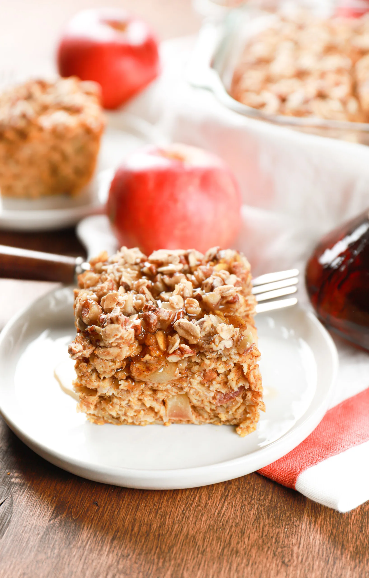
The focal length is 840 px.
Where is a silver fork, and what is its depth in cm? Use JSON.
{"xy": [275, 290], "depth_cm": 37.9}
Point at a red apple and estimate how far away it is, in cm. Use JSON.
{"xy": [174, 199], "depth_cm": 40.2}
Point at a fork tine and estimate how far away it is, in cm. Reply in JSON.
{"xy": [274, 277], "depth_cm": 38.2}
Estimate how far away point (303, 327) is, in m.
0.369
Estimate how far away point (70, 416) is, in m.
0.330
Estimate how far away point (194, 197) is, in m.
0.403
